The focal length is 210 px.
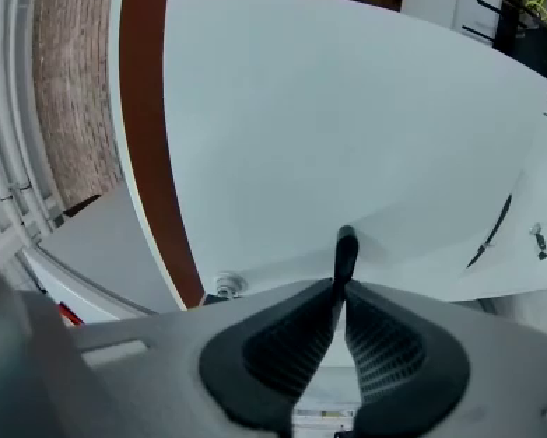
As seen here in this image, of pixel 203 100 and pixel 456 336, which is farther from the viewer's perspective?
pixel 203 100

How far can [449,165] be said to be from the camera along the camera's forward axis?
0.077 m

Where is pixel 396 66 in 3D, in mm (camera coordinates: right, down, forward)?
(46, -61, 61)

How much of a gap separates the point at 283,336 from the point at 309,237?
53mm

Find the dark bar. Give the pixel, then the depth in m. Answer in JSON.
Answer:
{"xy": [346, 248], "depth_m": 0.099}

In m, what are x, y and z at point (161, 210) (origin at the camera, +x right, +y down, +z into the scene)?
(-0.113, -0.006, 0.216)

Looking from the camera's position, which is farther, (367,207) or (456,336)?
(367,207)

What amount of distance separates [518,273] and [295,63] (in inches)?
18.45

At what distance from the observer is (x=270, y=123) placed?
3.50 inches

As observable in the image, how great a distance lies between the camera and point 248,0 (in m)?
0.058

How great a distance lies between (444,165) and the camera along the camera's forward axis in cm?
7.8

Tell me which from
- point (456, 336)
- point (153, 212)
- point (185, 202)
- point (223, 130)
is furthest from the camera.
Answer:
point (153, 212)

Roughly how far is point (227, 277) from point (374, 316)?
9.7 centimetres

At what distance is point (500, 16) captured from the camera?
214 millimetres

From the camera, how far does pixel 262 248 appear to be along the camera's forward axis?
12.6cm

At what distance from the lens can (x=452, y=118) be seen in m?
0.066

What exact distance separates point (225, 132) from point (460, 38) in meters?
0.114

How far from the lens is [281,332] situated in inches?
3.07
